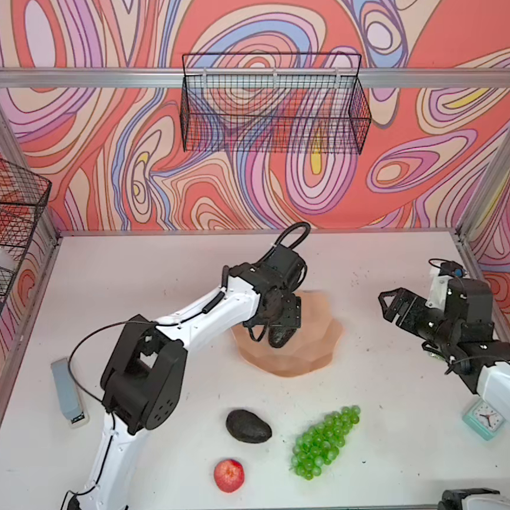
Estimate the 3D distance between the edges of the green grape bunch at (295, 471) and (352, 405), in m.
0.185
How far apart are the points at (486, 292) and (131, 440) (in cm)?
55.0
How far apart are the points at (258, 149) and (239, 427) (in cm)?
67.1
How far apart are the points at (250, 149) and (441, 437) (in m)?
0.780
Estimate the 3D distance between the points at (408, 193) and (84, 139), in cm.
85.9
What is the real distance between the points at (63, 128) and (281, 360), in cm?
74.4
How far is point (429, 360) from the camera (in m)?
0.989
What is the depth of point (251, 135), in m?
1.057
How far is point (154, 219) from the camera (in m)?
1.246
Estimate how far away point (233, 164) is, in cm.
111.5
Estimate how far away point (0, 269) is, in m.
0.722
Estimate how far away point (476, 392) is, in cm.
61.1
